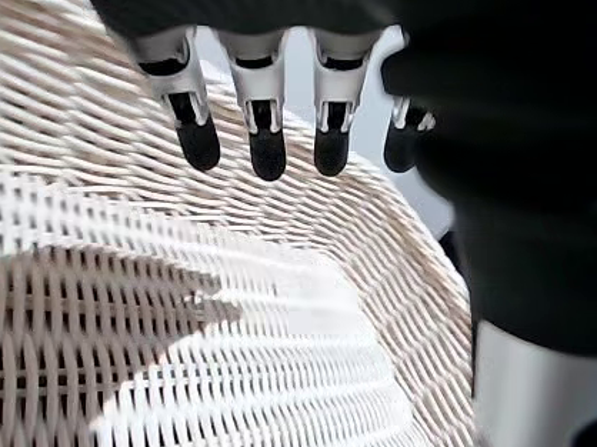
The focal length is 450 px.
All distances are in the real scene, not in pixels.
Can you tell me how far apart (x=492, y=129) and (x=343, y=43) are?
0.205 feet

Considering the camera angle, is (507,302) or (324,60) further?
(324,60)

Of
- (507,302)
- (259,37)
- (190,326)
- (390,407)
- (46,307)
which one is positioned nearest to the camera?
(507,302)

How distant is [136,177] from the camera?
20.5 cm

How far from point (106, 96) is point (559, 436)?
18.1 centimetres

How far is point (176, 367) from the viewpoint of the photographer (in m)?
0.159

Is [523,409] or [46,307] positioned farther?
[46,307]

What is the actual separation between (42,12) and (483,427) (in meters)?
0.176

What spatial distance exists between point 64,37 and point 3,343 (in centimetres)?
10.7

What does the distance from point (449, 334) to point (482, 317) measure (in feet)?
0.718

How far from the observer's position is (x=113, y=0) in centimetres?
8.2

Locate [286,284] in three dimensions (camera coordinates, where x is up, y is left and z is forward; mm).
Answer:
(-35, 7, 250)

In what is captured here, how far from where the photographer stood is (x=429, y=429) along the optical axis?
9.75 inches

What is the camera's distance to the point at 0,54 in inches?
6.13

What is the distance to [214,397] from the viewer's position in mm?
163

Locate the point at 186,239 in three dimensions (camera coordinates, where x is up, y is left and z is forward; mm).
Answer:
(-8, 55, 216)

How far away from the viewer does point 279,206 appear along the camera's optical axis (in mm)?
265

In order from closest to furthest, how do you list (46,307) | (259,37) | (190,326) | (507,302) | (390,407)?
(507,302) → (259,37) → (46,307) → (190,326) → (390,407)

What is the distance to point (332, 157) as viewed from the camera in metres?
0.160

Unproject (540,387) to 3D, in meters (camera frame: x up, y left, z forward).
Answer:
(-0.023, -0.033, 0.060)

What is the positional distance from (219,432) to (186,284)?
6.7 cm

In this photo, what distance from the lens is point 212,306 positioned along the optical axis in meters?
0.197

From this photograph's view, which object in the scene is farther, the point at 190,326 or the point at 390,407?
the point at 390,407
